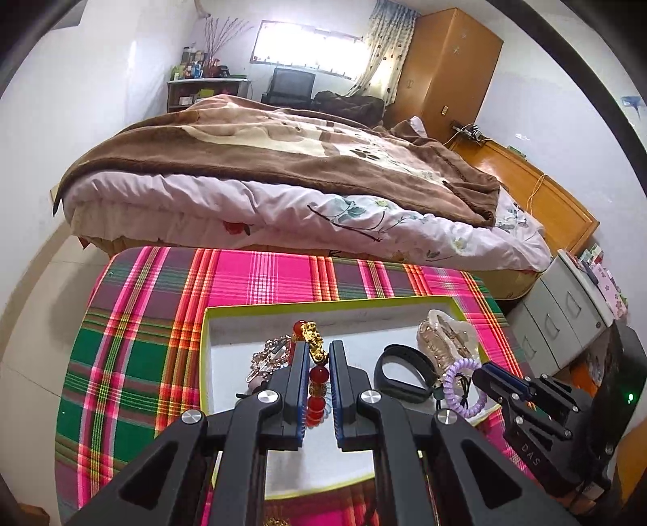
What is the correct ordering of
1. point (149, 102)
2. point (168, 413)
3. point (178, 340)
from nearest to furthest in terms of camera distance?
point (168, 413) → point (178, 340) → point (149, 102)

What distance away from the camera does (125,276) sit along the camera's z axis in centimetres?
22.1

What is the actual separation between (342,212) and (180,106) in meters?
2.265

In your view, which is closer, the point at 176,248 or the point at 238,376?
the point at 238,376

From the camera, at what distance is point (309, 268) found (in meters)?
0.305

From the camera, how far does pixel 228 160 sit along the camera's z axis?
579mm

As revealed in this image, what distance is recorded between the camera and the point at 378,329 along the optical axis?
0.853 ft

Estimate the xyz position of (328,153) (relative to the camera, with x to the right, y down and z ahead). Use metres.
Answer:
(0.027, -0.470, 0.819)

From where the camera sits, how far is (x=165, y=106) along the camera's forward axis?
4.956ft

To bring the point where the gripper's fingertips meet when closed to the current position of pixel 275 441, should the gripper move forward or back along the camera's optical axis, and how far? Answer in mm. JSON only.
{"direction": "back", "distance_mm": 65}

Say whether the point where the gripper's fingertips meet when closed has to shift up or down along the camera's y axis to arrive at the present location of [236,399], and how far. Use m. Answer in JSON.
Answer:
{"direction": "down", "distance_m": 0.059}

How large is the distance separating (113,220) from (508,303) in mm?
1468

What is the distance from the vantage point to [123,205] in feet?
1.404

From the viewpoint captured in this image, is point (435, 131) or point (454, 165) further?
point (435, 131)

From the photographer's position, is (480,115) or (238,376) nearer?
(238,376)

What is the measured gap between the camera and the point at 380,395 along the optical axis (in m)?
0.078

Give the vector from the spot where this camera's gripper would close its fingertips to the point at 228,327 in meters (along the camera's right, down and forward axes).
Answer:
(-0.082, 0.005, 0.078)

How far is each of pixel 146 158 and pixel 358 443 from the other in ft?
2.244

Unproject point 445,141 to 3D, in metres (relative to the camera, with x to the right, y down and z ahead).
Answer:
(1.092, -1.241, 1.718)

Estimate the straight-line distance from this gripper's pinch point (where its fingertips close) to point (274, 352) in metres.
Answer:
0.089

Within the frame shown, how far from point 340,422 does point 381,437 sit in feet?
0.052

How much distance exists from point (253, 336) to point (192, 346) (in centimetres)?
5.9

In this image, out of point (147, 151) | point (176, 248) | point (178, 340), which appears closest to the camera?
point (178, 340)

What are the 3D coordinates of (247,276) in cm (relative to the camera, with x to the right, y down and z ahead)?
(-8.3, -0.8, 27.2)

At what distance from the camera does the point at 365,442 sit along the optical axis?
0.067 m

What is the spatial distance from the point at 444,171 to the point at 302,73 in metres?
1.800

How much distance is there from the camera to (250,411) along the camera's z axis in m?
0.069
